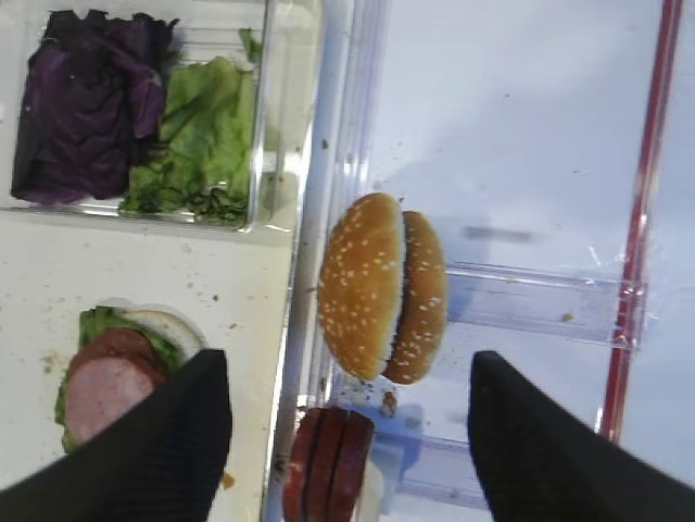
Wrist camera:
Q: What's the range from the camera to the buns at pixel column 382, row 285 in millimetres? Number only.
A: 230
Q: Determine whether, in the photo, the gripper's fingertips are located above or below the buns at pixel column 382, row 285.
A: below
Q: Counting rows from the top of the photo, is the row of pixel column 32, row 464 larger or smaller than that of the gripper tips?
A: larger
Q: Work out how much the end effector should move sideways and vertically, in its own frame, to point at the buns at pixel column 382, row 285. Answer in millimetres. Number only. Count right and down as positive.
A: (15, 27)
